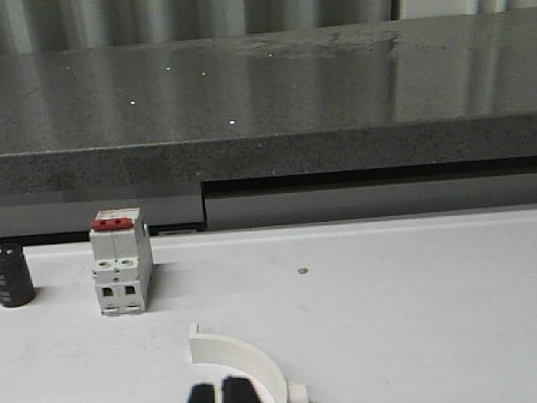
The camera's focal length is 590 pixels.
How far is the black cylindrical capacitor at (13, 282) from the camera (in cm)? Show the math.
Physical span ≈ 5.2 cm
Opposite edges: (0, 245), (21, 305)
Span in pixels = √((21 - 0)² + (305 - 245)²) = 64 px
Depth = focal length · physical span / span in pixels = 590 · 5.2 / 64 = 47.9 cm
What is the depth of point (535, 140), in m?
0.526
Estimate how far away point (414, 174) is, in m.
0.574
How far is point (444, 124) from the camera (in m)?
0.519
